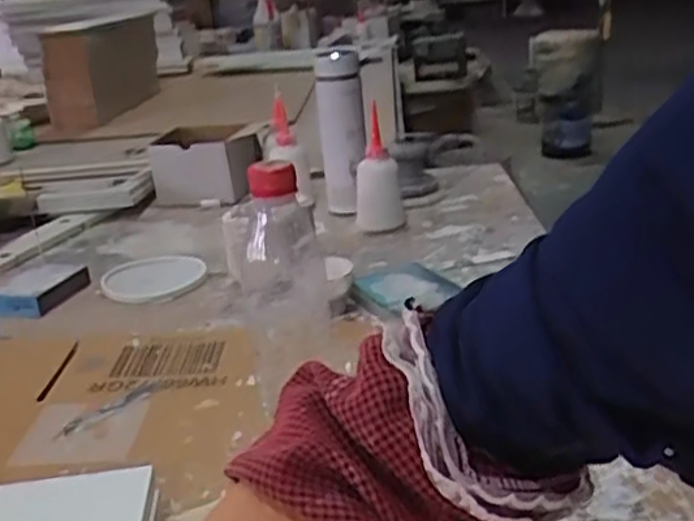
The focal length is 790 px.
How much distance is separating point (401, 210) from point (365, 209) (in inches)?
2.58

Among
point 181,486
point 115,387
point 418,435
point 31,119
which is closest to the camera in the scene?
point 418,435

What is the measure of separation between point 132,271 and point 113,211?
0.761 feet

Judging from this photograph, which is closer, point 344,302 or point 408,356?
point 408,356

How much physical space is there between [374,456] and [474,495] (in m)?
0.039

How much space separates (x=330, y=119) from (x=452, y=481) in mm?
852

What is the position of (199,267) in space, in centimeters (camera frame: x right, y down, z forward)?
(-17.9, 0.9, 96.2)

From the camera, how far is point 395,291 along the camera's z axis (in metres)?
0.838

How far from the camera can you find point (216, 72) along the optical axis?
8.632ft

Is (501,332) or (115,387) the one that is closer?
(501,332)

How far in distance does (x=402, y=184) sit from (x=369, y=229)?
0.288 feet

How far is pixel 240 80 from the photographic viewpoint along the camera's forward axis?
2798 millimetres

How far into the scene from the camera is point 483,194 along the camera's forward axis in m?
1.182

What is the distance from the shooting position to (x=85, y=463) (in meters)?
0.611

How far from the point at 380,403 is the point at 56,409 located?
1.526ft

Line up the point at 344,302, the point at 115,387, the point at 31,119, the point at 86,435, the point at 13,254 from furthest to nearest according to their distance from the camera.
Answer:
the point at 31,119
the point at 13,254
the point at 344,302
the point at 115,387
the point at 86,435

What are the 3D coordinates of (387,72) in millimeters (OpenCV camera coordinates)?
(135, -627, 2627)

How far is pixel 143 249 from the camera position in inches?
41.48

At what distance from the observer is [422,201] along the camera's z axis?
1110 mm

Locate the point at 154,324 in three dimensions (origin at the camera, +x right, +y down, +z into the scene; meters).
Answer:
(-0.207, 0.069, 0.848)

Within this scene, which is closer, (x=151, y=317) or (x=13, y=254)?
(x=151, y=317)

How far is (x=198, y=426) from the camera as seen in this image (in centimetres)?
63.9

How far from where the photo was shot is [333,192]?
3.663 ft
